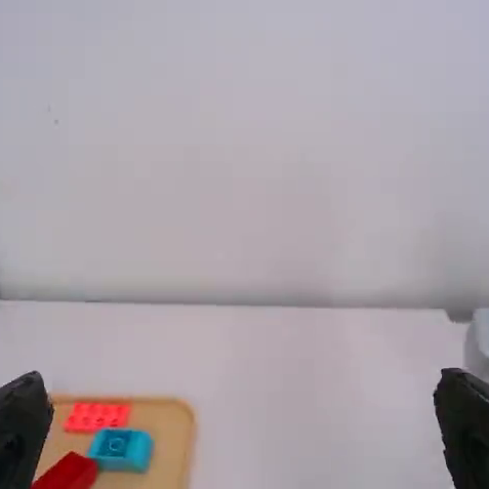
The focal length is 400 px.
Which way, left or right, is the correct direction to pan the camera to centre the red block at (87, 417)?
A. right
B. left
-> B. left
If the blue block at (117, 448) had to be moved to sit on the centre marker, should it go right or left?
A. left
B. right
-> B. right
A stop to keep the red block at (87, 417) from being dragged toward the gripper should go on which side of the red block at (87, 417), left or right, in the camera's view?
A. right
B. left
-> A. right
